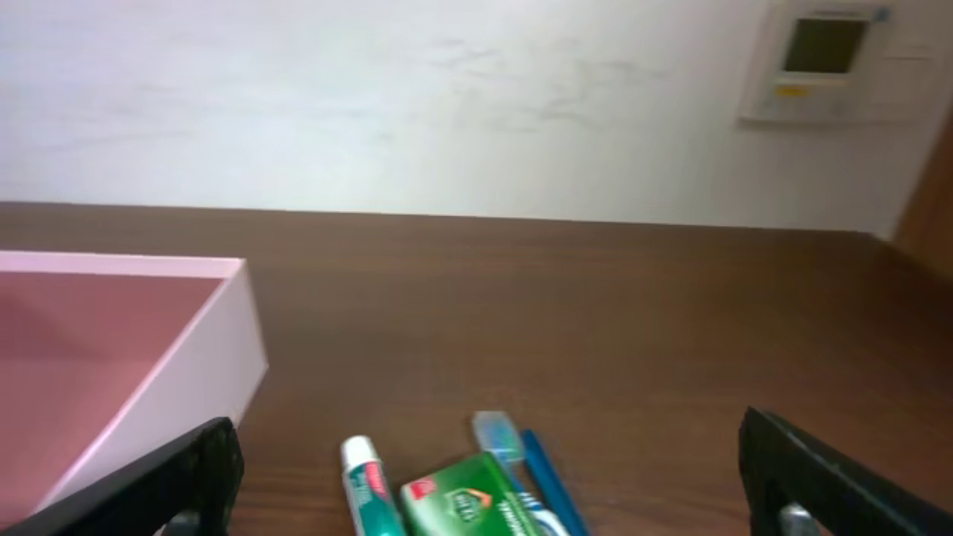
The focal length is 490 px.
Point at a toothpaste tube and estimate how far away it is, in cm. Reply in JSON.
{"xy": [374, 489], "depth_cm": 25.4}
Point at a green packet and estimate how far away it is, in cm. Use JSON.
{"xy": [474, 501], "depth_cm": 24.1}
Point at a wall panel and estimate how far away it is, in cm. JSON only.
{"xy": [827, 61], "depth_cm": 53.8}
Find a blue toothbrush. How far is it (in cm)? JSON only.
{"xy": [499, 438], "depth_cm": 29.8}
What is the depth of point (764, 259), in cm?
56.7
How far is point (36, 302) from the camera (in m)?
0.340
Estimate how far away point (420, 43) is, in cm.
52.9
